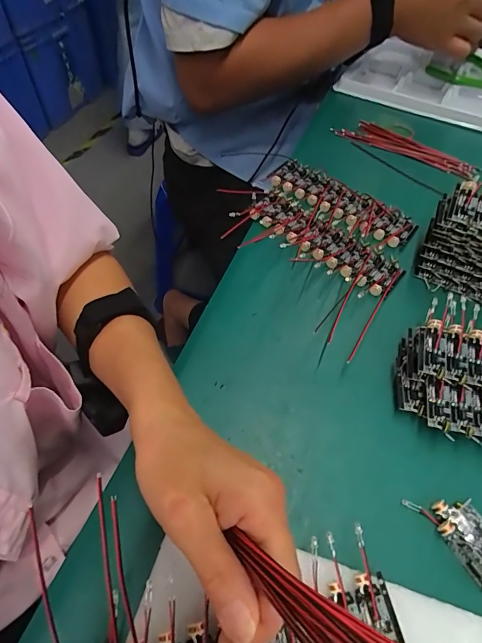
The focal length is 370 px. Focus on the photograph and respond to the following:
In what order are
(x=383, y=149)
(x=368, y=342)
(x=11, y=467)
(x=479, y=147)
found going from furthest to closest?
(x=479, y=147)
(x=383, y=149)
(x=368, y=342)
(x=11, y=467)

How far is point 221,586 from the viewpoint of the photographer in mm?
149

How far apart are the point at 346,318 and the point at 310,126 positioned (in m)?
0.45

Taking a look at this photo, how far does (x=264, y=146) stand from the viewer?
2.055ft

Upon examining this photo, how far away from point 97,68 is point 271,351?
1930mm

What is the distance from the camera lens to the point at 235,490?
0.517 feet

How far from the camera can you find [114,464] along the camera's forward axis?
386mm

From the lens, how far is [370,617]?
0.668ft

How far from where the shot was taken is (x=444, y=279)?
0.34 m

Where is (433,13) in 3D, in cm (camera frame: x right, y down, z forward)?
(26.7, -42.6, 51.8)

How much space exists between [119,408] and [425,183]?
400mm

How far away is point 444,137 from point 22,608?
27.56 inches

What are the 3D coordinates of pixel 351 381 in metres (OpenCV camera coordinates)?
(0.087, 0.048, 0.297)

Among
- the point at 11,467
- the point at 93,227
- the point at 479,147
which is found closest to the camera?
the point at 11,467

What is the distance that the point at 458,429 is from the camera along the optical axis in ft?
0.85

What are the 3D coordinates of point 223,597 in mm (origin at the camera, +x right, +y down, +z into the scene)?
(-7, 109, 148)

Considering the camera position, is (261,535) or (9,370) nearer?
(261,535)

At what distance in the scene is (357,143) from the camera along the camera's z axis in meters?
0.47

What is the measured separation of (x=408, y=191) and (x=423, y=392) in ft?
0.89

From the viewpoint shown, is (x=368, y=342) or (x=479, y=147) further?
(x=479, y=147)

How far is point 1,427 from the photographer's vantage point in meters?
0.21

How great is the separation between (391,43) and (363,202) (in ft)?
1.30

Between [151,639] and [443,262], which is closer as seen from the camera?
[151,639]
